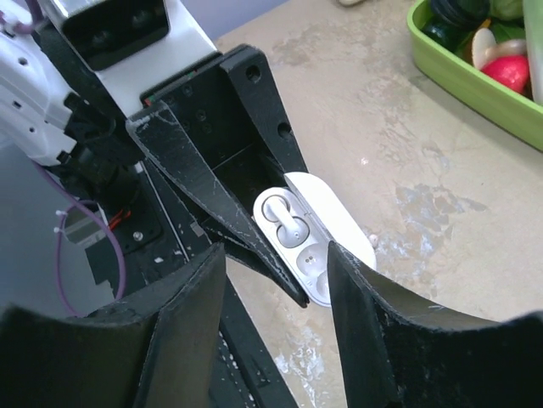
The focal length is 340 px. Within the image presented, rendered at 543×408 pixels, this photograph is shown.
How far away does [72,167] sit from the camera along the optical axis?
0.39m

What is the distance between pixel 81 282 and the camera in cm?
47.5

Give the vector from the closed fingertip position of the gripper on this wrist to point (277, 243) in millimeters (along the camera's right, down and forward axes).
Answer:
(1, -1, 14)

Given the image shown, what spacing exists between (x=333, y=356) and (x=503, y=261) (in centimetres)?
23.8

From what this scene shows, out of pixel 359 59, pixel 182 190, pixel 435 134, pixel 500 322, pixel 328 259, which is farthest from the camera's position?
pixel 359 59

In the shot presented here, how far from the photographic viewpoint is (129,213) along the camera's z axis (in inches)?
19.91

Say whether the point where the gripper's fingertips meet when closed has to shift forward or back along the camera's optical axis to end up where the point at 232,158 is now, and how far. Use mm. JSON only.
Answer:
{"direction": "forward", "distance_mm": 46}

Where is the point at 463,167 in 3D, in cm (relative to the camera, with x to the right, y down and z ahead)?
(26.2, -6.0, 46.8)

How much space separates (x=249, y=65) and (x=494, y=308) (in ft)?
1.28

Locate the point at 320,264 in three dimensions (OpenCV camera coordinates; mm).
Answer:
(20, 26, 159)

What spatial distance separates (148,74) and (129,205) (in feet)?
1.27

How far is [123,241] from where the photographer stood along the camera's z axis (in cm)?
48.7

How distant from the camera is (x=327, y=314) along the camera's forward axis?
40.9cm

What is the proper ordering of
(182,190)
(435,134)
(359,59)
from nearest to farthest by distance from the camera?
(182,190), (435,134), (359,59)

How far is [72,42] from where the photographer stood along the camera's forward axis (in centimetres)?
13.1

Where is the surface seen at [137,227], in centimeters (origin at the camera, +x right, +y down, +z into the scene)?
(-20.8, 2.7, 49.4)

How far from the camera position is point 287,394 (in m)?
0.38

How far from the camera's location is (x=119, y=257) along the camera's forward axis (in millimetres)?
465

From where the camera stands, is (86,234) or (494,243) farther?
(86,234)

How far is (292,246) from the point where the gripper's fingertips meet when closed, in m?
0.01

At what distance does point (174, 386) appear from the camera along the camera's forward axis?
0.08 meters

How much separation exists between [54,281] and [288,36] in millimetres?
590

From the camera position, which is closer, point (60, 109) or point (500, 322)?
point (500, 322)

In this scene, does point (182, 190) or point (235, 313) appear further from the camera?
point (235, 313)

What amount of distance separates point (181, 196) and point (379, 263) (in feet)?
1.03

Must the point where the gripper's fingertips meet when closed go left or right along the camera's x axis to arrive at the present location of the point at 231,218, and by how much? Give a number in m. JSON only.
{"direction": "left", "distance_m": 0.022}

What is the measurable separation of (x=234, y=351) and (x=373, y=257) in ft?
1.03
